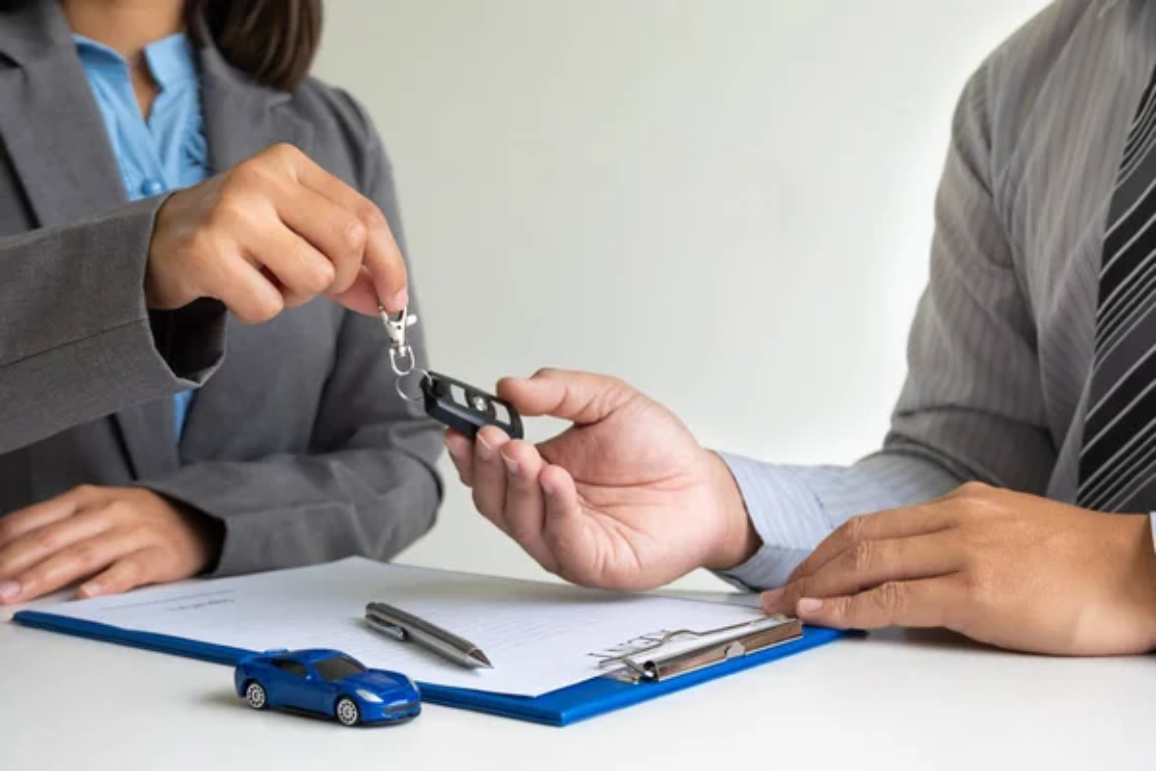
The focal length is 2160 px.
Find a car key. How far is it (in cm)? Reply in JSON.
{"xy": [447, 390], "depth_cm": 91.5}
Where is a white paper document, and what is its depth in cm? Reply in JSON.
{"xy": [457, 604], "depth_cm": 94.4}
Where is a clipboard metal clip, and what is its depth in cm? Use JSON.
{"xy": [698, 648], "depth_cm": 83.8}
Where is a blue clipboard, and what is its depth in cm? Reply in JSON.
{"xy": [469, 698], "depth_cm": 78.0}
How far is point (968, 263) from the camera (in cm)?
115.8
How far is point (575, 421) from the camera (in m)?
0.98
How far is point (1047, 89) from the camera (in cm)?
111.0
